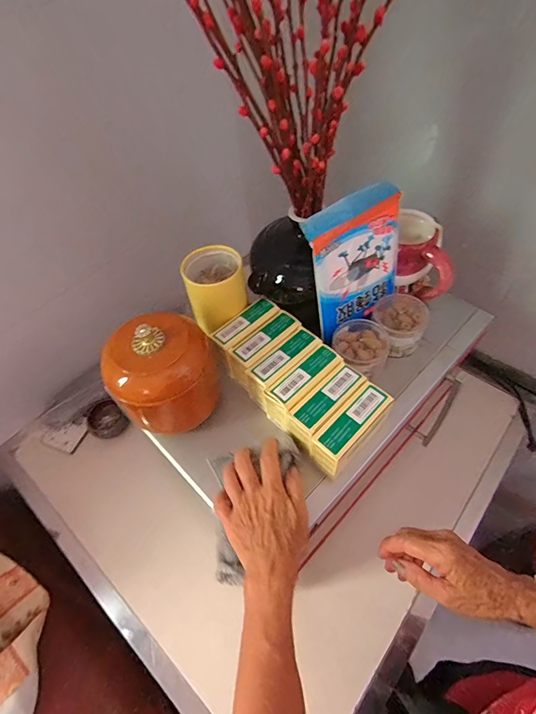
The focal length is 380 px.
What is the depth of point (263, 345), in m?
0.506
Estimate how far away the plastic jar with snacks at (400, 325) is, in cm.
54.9
